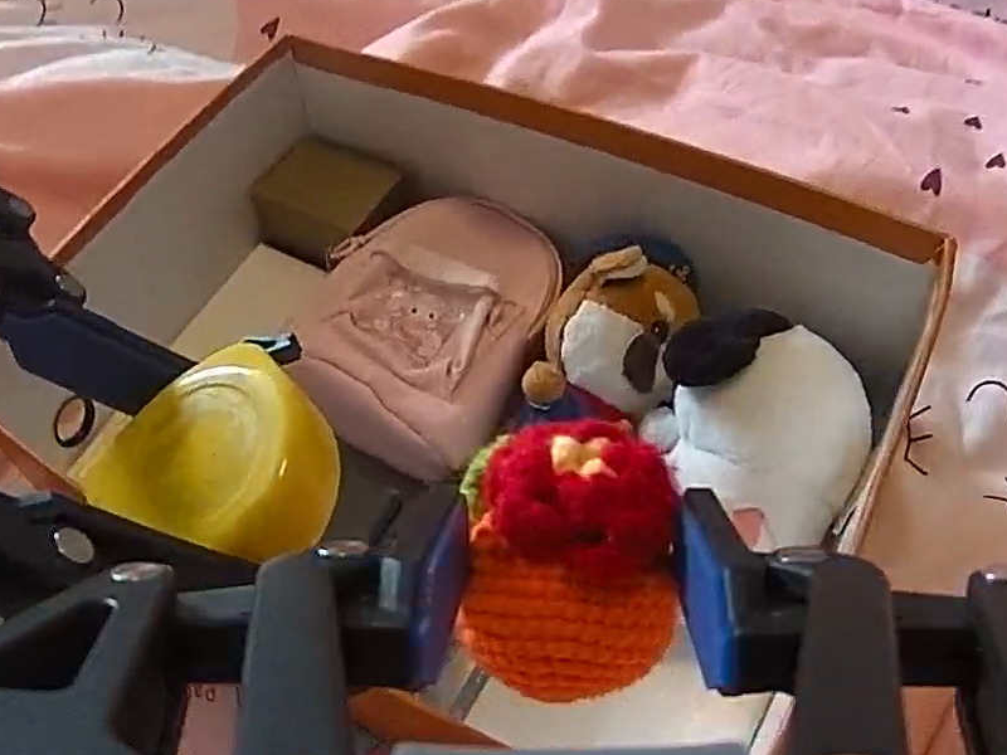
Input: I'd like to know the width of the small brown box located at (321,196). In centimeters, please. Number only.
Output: 6
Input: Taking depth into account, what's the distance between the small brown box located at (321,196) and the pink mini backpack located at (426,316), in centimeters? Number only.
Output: 9
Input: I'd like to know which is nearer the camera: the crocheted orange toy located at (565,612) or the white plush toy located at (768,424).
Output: crocheted orange toy
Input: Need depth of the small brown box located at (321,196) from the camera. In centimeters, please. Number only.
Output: 41
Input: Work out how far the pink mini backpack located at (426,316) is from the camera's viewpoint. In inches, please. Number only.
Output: 14
